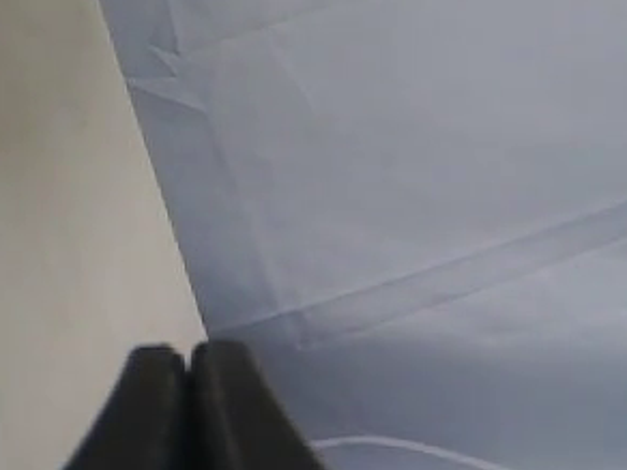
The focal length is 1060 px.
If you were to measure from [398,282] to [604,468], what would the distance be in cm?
20.6

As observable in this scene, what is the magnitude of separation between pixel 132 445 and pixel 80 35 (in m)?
0.566

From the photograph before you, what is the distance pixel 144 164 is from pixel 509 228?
0.280 metres

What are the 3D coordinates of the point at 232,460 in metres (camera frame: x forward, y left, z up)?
(0.091, 0.007, -0.019)

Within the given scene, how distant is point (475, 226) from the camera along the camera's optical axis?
0.807 metres

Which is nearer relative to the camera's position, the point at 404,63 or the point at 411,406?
the point at 404,63

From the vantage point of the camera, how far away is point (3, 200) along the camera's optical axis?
0.484 metres

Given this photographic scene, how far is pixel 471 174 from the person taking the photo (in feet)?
2.606

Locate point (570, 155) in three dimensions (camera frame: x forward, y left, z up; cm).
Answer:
(77.9, -18.1, 5.8)

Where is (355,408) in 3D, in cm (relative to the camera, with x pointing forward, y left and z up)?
(87.1, -3.2, -13.7)

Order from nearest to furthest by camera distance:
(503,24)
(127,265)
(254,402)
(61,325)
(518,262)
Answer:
(254,402) < (61,325) < (127,265) < (503,24) < (518,262)

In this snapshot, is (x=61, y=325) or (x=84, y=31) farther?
(x=84, y=31)

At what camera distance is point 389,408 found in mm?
866

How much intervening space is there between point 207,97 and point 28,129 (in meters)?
0.285

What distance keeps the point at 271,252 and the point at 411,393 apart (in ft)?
0.508

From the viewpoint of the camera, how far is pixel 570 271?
80.6 centimetres

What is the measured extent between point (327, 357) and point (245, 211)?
0.135 metres

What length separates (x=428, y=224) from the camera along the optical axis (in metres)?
0.811

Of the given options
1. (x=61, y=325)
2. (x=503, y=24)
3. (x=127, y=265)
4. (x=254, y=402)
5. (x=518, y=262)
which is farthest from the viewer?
(x=518, y=262)

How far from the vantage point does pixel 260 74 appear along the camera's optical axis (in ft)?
2.592

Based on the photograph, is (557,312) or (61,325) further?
(557,312)

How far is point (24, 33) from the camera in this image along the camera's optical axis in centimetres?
54.6

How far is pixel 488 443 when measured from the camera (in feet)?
2.829
